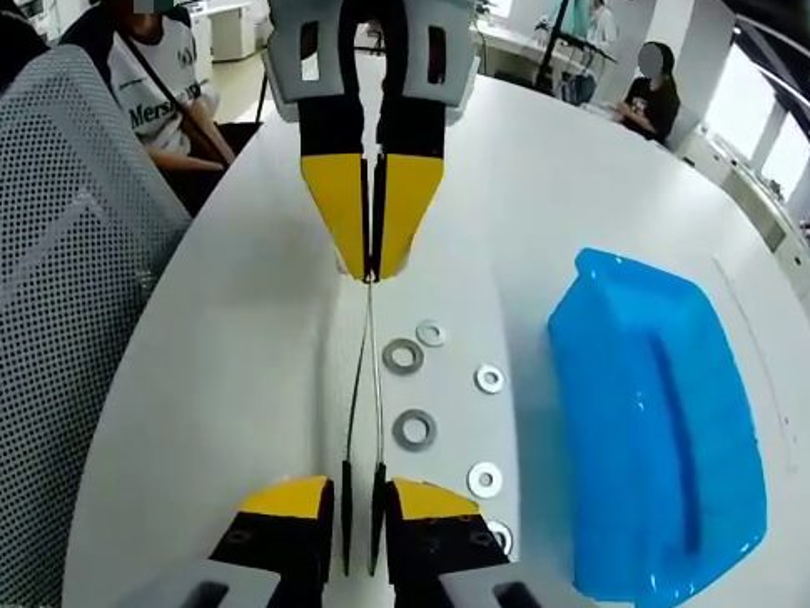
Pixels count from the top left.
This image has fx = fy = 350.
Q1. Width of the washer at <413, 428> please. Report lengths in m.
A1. Somewhere near 0.019 m.

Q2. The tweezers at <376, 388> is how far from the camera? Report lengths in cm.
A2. 15.6 cm, roughly.

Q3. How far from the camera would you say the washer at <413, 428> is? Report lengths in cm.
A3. The depth is 14.6 cm.

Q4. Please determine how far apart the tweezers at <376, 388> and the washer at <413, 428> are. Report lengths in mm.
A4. Close to 24 mm.

